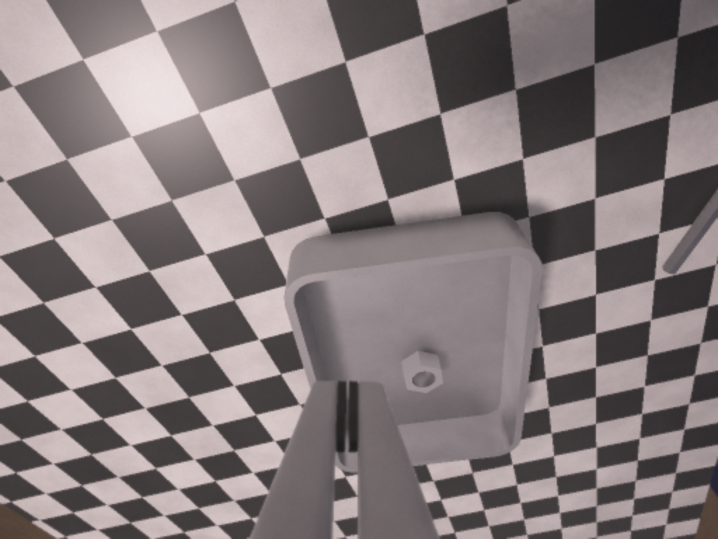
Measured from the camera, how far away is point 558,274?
11.28 inches

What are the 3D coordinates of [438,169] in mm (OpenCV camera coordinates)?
(42, -53, 241)

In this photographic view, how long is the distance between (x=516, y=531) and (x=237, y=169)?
1.576 feet

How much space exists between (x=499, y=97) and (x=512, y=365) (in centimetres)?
17.2

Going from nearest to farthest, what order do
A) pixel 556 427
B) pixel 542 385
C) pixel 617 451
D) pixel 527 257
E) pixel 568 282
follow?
1. pixel 527 257
2. pixel 568 282
3. pixel 542 385
4. pixel 556 427
5. pixel 617 451

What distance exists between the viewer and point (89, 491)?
1.345ft

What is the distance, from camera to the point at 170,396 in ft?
1.111

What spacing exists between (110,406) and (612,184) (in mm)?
369

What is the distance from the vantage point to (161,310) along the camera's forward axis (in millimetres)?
290

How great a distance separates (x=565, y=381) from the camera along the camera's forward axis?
1.141ft

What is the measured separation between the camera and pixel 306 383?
0.337m

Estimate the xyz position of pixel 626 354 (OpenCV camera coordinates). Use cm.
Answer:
(19.5, 6.2, 33.3)

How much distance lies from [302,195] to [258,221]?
0.096ft

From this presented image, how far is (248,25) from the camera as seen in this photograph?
0.650 ft

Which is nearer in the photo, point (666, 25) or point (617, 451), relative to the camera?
point (666, 25)

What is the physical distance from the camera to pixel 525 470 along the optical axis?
42.1 centimetres

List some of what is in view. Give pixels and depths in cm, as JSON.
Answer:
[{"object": "tray", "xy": [424, 317], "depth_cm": 29.9}, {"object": "nut", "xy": [422, 379], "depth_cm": 32.5}]

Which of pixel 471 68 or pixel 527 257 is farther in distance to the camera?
pixel 527 257
